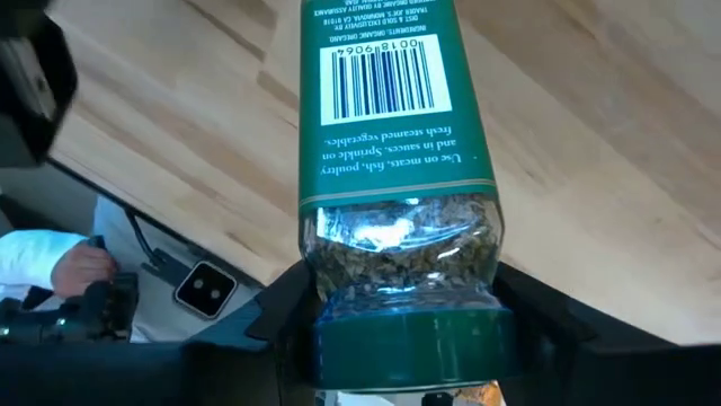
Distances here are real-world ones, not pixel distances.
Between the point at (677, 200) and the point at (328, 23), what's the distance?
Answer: 6.2 inches
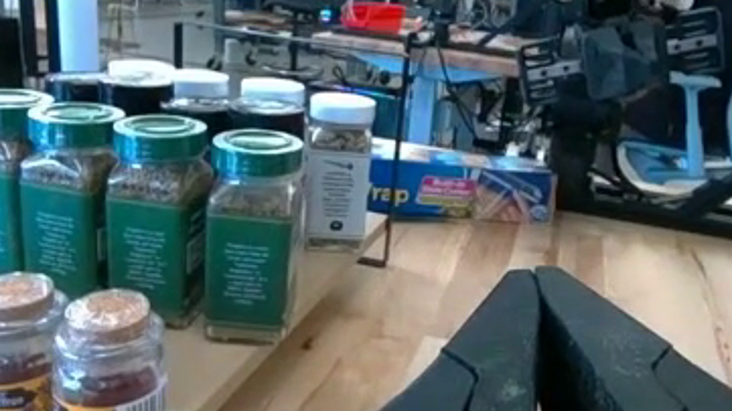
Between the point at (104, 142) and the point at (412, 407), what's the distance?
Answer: 13.3 inches
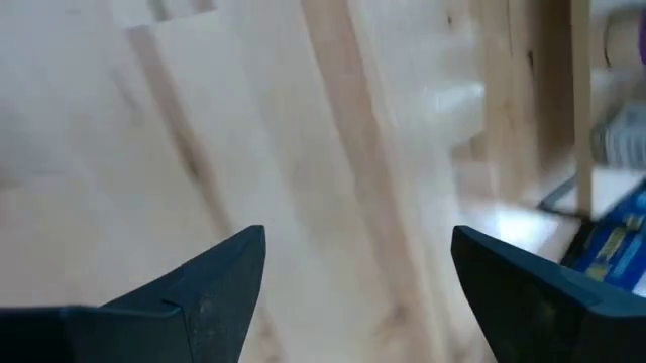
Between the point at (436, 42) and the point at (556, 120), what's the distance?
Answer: 6.9 inches
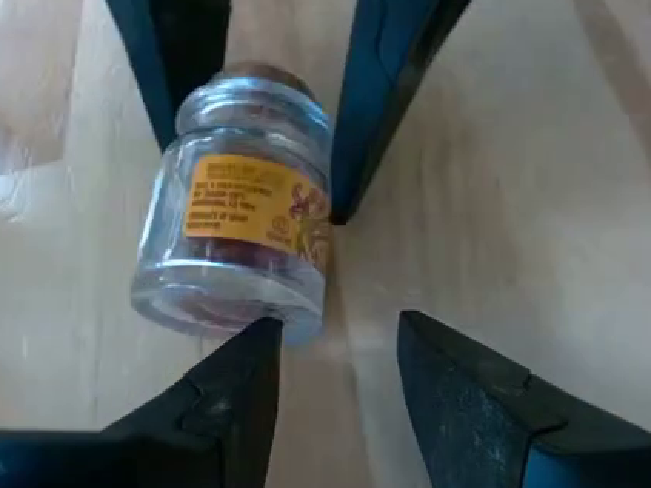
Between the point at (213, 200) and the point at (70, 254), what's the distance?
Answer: 3.0 inches
